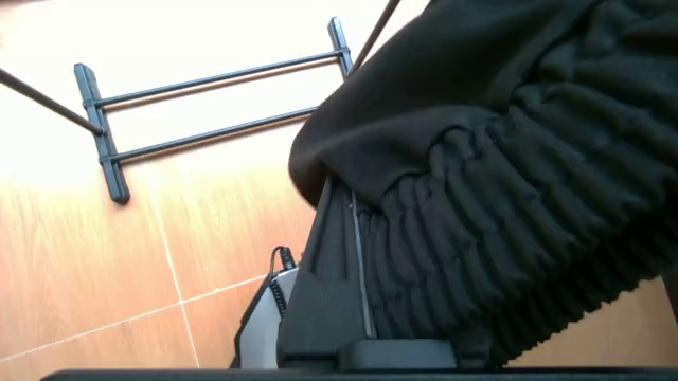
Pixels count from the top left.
### From the camera, how far is the spot at pixel (x=118, y=23)?
It's roughly 99.7 cm from the lens.

### How far is the spot at pixel (x=118, y=143) from where the picture was taken?
The depth is 96.0 cm.

### Is the spot at pixel (x=136, y=65) less than 140 cm out from the lens?
yes

### Ranking the spot at pixel (x=268, y=311) and the spot at pixel (x=97, y=140) by distance from the camera, which comes out farther?
I'd go with the spot at pixel (x=97, y=140).

### Based on this photo, what's the distance between the spot at pixel (x=157, y=260) and the spot at pixel (x=118, y=143)?
My estimate is 34.8 cm.

